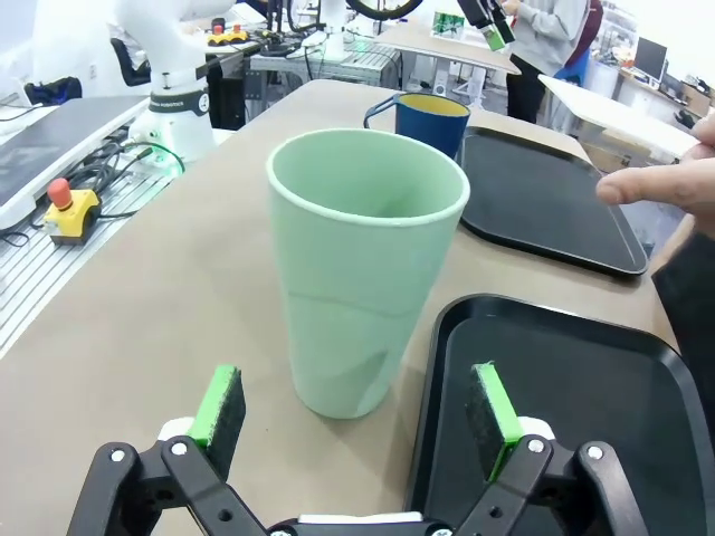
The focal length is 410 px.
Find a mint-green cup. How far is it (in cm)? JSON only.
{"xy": [369, 203], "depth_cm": 22.5}
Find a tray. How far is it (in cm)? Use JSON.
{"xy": [566, 365], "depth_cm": 29.8}
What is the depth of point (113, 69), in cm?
249.0
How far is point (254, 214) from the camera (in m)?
0.411
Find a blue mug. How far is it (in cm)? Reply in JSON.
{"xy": [432, 120], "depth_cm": 36.7}
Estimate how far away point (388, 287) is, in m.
0.160
